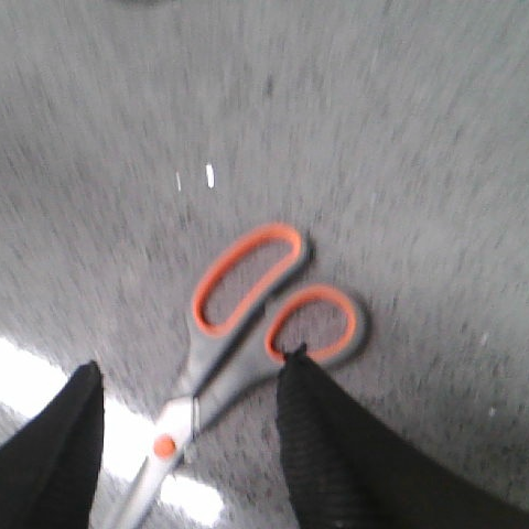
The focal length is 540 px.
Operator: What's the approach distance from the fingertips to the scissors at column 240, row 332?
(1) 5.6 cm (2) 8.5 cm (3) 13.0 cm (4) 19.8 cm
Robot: 3
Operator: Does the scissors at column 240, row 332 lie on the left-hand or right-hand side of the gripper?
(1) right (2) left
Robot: 1
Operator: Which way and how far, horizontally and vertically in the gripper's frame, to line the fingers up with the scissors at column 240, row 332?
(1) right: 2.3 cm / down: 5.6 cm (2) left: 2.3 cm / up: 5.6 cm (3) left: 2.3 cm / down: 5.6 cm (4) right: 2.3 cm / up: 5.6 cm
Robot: 1
